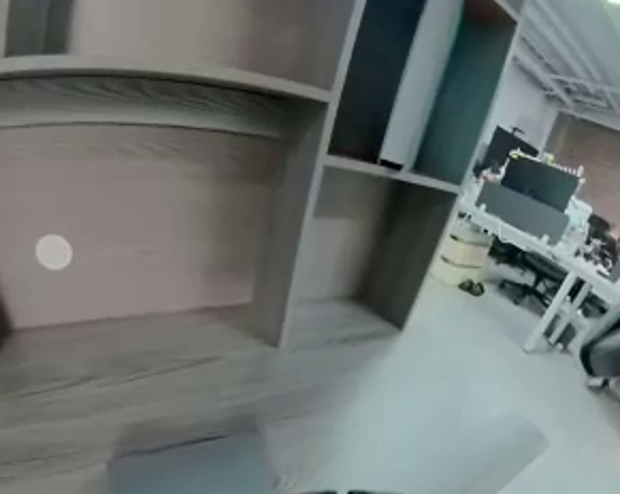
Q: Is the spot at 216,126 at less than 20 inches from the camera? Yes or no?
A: yes
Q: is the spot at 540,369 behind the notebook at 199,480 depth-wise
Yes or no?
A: yes
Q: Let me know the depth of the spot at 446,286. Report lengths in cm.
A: 291.9
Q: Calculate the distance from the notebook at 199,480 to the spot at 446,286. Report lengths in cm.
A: 303.2
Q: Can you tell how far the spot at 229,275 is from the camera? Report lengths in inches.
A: 20.8
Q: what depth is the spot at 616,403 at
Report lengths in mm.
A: 1663
